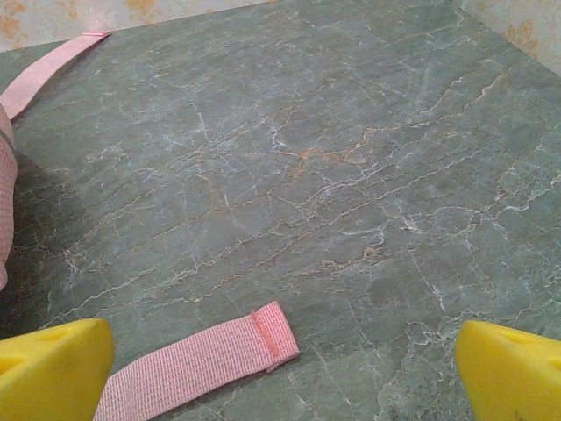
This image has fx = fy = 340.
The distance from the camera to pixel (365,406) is 0.135 metres.
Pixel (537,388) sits 0.066 metres from the camera.
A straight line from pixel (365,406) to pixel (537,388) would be 0.084 metres long.
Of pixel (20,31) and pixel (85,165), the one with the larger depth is pixel (20,31).
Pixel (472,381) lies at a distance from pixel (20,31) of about 0.484 metres.
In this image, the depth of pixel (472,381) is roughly 0.087 metres.
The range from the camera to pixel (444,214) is 0.189 metres.
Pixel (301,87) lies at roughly 0.276 metres from the camera.
